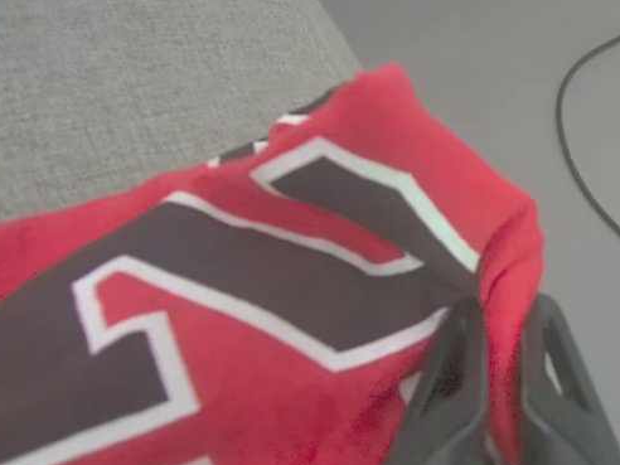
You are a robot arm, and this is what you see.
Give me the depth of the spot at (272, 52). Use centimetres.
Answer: Looks like 27.8 centimetres.
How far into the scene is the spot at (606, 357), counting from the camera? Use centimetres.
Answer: The spot at (606, 357) sits about 45.4 centimetres away.
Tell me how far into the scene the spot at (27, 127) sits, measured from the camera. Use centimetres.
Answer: It's roughly 23.1 centimetres from the lens.
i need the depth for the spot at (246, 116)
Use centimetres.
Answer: The depth is 25.5 centimetres.
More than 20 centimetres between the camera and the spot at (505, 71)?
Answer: Yes.
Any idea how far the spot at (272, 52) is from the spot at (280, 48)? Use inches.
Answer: Around 0.2 inches, point to point.
